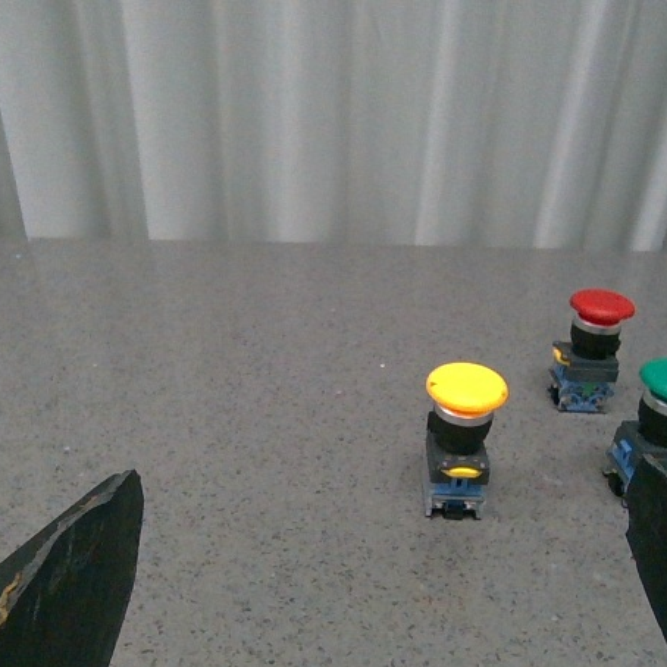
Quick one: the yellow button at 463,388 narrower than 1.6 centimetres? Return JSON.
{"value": false}

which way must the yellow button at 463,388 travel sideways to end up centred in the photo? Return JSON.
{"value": "left"}

